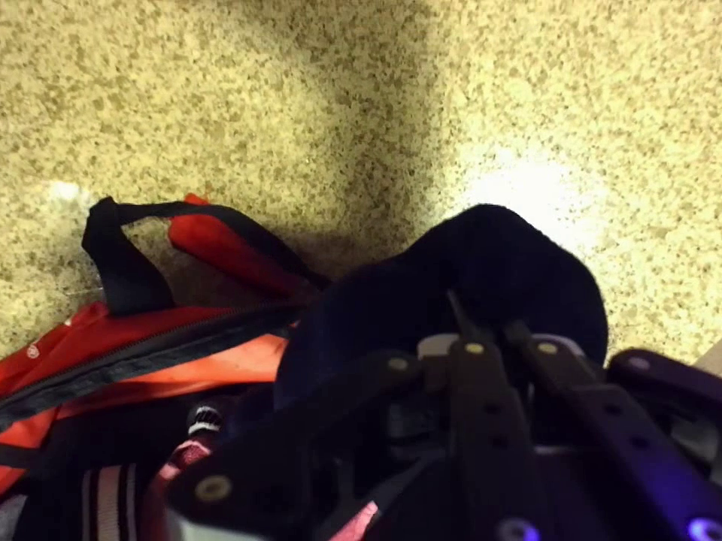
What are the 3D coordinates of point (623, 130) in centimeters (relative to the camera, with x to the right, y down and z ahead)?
(20.2, -10.8, 41.8)

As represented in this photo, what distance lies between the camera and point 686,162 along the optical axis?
16.46 inches

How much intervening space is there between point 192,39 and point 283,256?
18.0 cm

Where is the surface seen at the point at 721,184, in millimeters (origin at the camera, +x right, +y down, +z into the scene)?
(280, -67, 418)

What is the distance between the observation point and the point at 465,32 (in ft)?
1.373

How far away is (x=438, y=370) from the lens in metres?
0.124

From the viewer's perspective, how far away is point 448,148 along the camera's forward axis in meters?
0.424

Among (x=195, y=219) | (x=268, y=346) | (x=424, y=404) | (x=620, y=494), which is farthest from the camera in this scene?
(x=195, y=219)

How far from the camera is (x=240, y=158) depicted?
0.430m

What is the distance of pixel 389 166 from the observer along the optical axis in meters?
0.426

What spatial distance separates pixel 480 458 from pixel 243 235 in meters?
0.352

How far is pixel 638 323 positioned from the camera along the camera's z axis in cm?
42.6

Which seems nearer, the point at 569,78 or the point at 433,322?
the point at 433,322

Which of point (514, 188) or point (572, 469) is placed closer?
point (572, 469)

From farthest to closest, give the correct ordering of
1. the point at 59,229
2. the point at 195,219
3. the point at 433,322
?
the point at 59,229 > the point at 195,219 > the point at 433,322

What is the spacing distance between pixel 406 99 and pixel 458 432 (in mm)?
369

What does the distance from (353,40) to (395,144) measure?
0.085 m

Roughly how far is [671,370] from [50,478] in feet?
1.426

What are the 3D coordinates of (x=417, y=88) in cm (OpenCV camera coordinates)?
(4.3, -14.0, 42.2)

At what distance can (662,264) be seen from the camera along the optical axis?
0.423 meters

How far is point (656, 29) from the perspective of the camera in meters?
0.413

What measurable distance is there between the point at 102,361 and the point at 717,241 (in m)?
0.440
